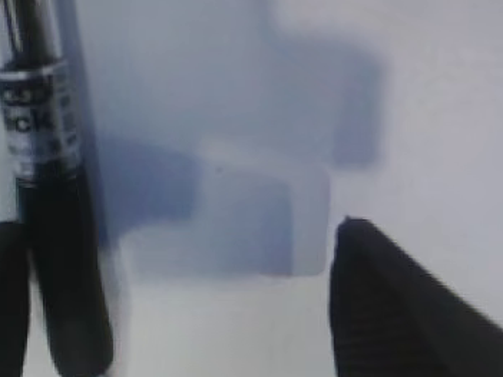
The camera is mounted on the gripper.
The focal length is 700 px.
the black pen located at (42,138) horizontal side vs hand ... left
